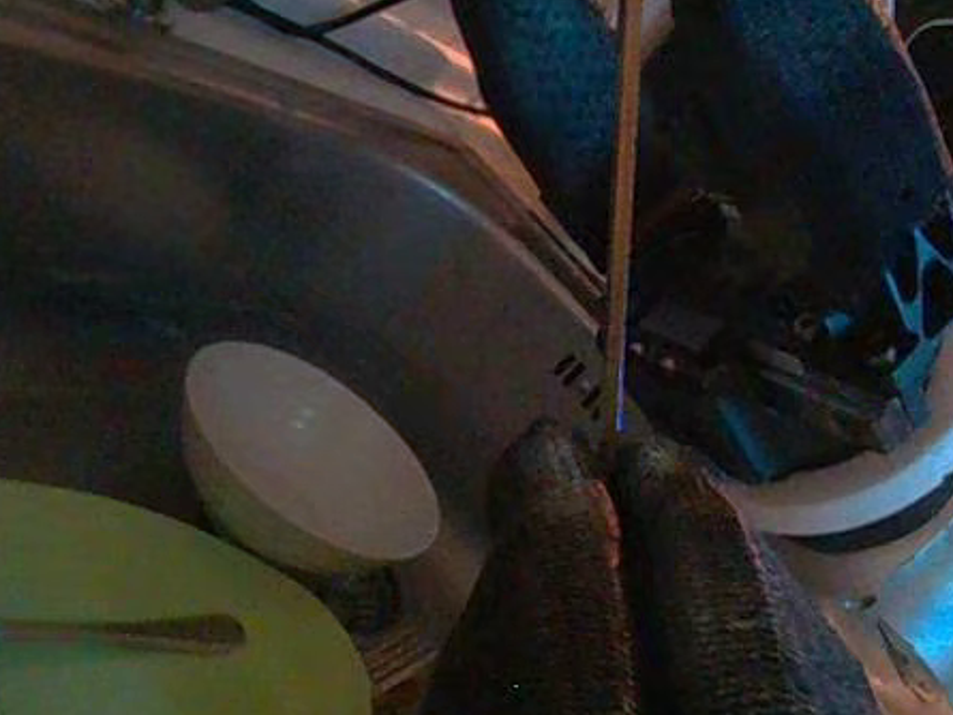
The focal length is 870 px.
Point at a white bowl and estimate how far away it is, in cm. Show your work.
Location: (311, 480)
Edges: (185, 388), (417, 553)
Span in the image = sqrt((417 - 185)**2 + (553 - 388)**2) = 285 px
Physical span ~ 13.2 cm
Distance from the camera = focal length * physical span / span in the image = 870 * 13.2 / 285 = 40.3 cm
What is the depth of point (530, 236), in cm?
53.5
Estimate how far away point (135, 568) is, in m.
0.36
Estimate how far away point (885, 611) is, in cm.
20.7
